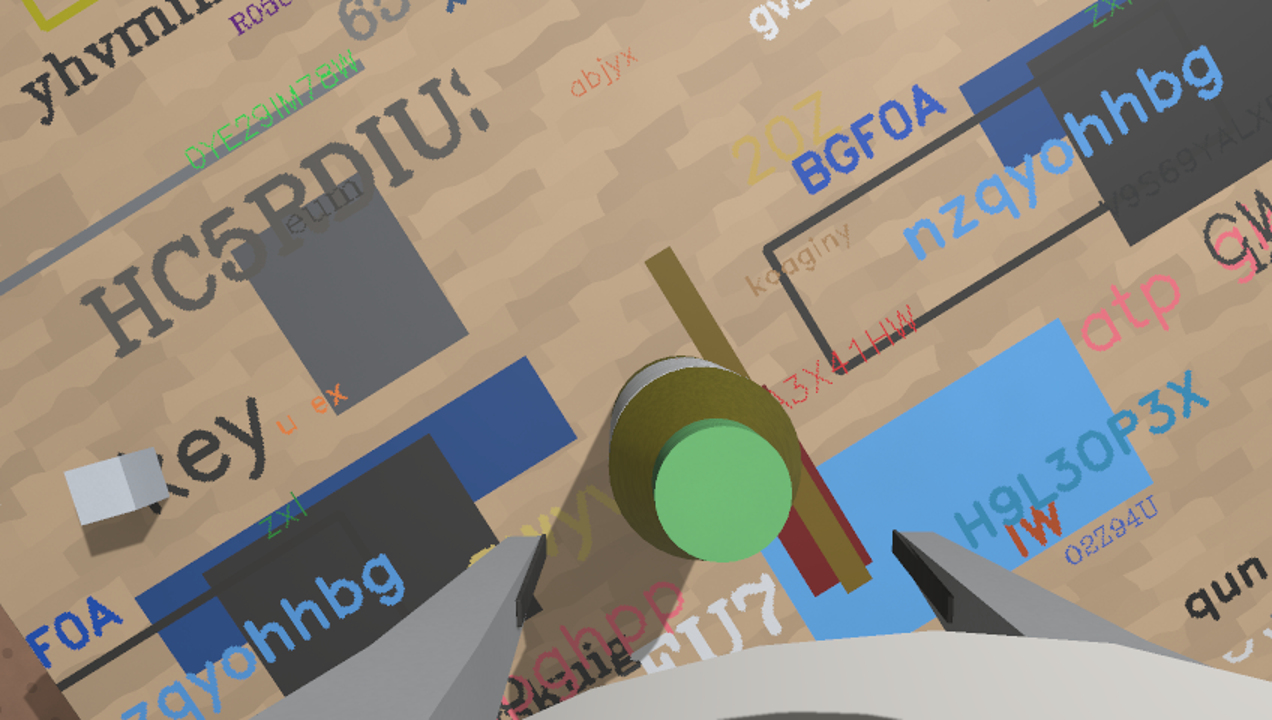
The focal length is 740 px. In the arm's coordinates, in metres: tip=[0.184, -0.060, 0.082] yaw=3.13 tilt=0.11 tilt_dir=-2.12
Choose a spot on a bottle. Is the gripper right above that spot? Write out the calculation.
Bottle: pixel (702, 459)
Spot straight below the gripper: (698, 500)
Gap right in the picture ≈ 0.001 m
Gap up in the picture ≈ 0.009 m
Picture right, in the arm's axes = (cos(yaw), sin(yaw)) = (cos(3.13), sin(3.13)) = (-1.000, 0.012)
Picture up, in the arm's axes = (-sin(yaw), cos(yaw)) = (-0.012, -1.000)
Move = gap right · picture right + gap up · picture up = 0.001 · (-1.000, 0.012) + 0.009 · (-0.012, -1.000) = (-0.001, -0.009) m
Target = tip + move = (0.184, -0.060) + (-0.001, -0.009) = (0.183, -0.069) m
Distance to move = √((-0.001)² + (-0.009)²) = 0.009 m
Lined up (within 0.02 m)? 0.009 < 0.02, so yes
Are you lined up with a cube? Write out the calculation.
Cube: pixel (116, 485)
Spot straight below the gripper: (698, 500)
Gap right in the picture ≈ -0.183 m
Gap up in the picture ≈ -0.012 m, after correcting for the viewing angle (in raw pixels, the point is above the landing spot)
Picture right, in the arm's axes = (cos(yaw), sin(yaw)) = (cos(3.13), sin(3.13)) = (-1.000, 0.012)
Picture up, in the arm's axes = (-sin(yaw), cos(yaw)) = (-0.012, -1.000)
Move = gap right · picture right + gap up · picture up = -0.183 · (-1.000, 0.012) + (-0.012) · (-0.012, -1.000) = (0.183, 0.010) m
Target = tip + move = (0.184, -0.060) + (0.183, 0.010) = (0.367, -0.050) m
Distance to move = √(0.183² + 0.010²) = 0.183 m
Lined up (within 0.02 m)? 0.183 ≥ 0.02, so no
